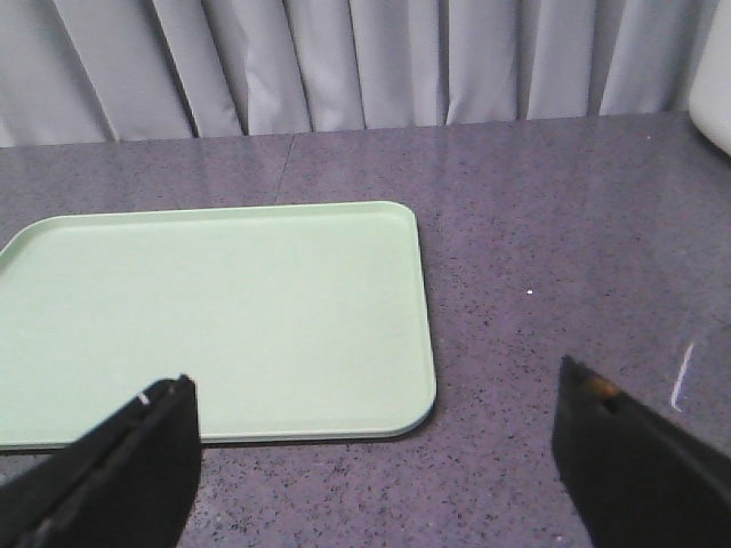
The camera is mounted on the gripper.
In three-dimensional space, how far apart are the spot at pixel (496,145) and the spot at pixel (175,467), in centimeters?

about 60.4 centimeters

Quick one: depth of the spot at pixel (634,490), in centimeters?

about 8.5 centimeters

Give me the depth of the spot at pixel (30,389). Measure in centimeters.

about 38.3 centimeters

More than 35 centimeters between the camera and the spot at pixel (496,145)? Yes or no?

yes

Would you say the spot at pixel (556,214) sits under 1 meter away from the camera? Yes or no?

yes

